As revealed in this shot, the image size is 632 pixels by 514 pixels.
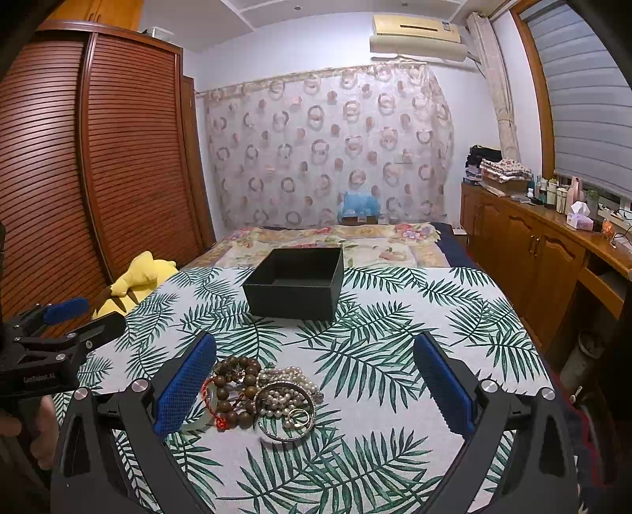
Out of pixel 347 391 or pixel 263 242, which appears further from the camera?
pixel 263 242

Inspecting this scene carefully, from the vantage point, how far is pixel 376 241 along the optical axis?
1334 mm

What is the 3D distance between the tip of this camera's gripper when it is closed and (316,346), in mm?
175

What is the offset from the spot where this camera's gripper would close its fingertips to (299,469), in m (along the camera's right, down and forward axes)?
(-0.015, 0.136, 0.025)

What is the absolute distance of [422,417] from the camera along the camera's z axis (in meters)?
0.183

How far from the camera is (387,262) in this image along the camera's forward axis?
109.9 cm

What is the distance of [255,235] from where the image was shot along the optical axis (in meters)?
1.568

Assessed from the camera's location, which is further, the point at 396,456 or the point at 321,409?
the point at 321,409

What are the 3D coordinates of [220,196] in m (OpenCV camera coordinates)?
(-0.975, -0.728, 2.310)

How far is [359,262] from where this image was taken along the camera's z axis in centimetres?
113.4

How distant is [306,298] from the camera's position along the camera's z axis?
321mm

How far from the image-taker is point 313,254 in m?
0.425

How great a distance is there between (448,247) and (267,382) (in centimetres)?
123.9

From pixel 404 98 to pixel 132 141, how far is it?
2.059 m

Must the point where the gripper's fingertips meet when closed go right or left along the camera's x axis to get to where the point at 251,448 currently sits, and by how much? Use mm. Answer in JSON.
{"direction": "left", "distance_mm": 60}

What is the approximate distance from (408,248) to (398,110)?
137.6 centimetres

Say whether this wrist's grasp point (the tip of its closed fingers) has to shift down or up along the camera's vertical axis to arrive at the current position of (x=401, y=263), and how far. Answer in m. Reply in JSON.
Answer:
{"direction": "up", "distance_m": 0.052}

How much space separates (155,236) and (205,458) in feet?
3.950

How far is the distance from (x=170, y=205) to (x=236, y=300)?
1.091 metres

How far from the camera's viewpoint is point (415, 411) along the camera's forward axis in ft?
0.626

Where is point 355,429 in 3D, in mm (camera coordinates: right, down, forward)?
(37, 149, 186)

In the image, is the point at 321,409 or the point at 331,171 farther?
the point at 331,171

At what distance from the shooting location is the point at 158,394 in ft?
0.200

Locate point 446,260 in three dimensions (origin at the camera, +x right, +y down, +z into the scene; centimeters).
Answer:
(63.1, -3.1, 104.8)

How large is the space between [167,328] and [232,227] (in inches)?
88.74

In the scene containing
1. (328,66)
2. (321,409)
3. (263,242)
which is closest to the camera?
(321,409)

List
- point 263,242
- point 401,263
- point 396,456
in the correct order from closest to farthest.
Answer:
point 396,456
point 401,263
point 263,242
